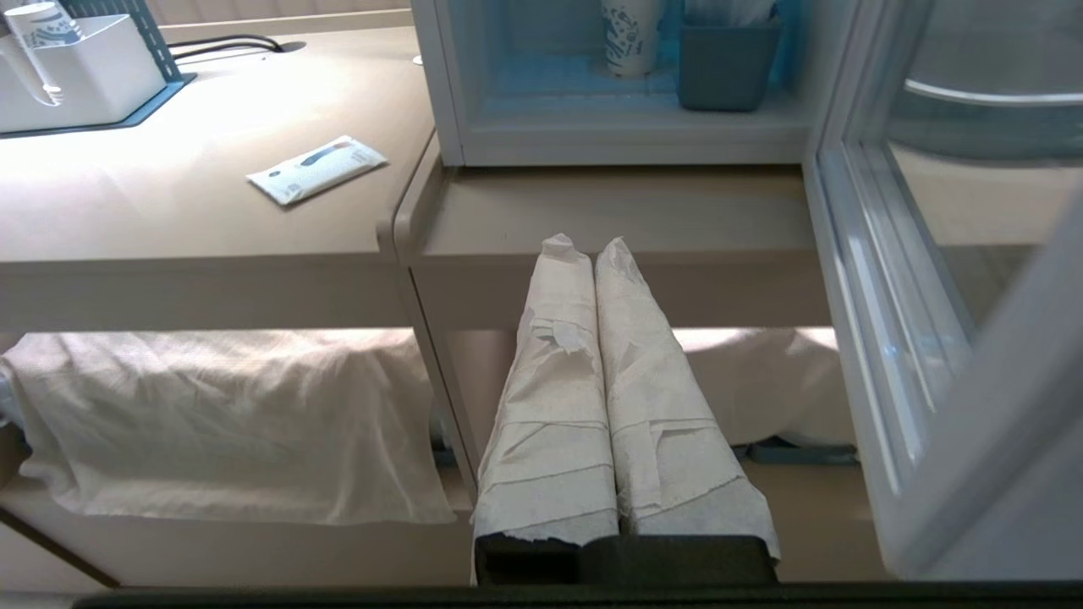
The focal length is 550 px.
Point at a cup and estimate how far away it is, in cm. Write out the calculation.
Pixel: (637, 35)
Endpoints: (606, 38), (658, 38)
Span in pixels = 658 - 606 = 52 px
True span ~ 5.4 cm
Distance from the camera = focal length * true span / span in pixels = 550 * 5.4 / 52 = 57.1 cm
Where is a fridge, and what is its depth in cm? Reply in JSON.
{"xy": [919, 108], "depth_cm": 36.4}
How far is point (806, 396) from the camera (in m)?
0.726
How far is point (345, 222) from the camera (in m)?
0.519
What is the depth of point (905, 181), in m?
0.363
